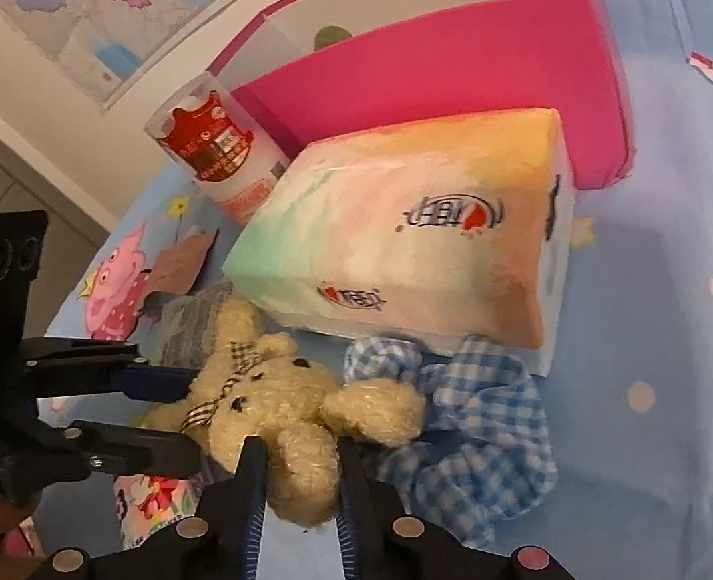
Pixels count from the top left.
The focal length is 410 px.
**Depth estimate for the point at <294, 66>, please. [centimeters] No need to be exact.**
16 cm

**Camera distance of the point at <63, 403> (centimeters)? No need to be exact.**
30 cm

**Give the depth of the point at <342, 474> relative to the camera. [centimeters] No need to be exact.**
10 cm

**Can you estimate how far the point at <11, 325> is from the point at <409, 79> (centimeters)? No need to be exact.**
22 cm

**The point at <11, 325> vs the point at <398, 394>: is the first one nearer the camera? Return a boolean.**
false

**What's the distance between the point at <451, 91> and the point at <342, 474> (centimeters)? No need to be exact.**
14 cm

